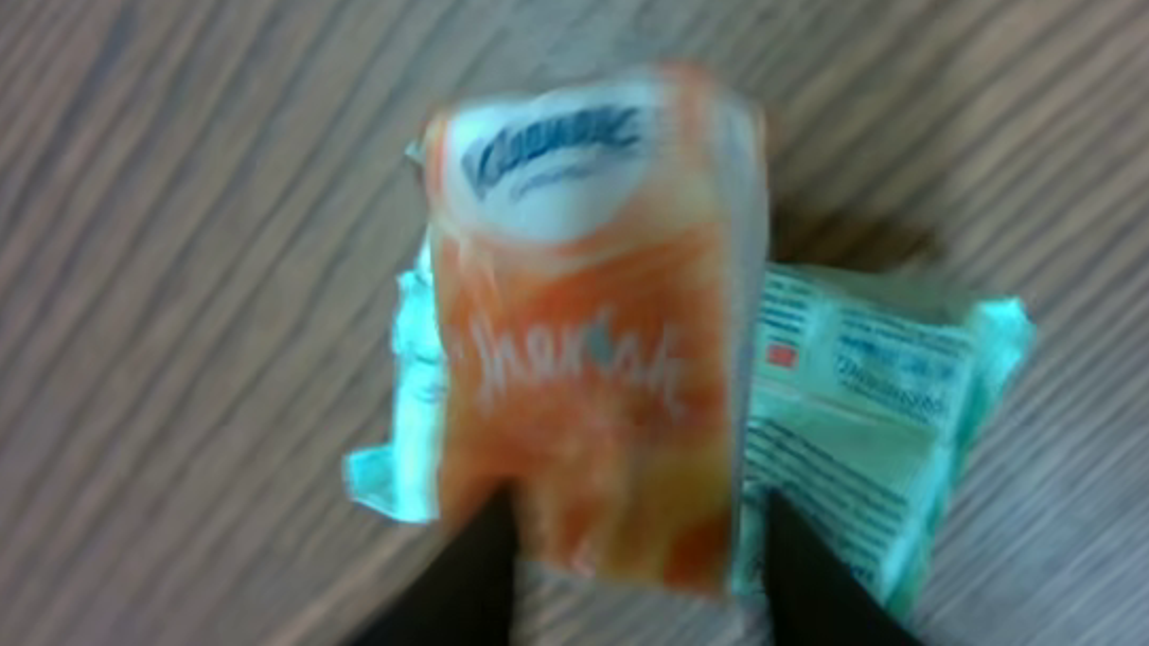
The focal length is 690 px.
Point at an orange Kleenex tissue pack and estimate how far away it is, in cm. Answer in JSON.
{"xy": [594, 178], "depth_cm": 9.1}
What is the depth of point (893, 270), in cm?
15.2
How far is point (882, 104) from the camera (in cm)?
14.6
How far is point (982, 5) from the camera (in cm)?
14.2
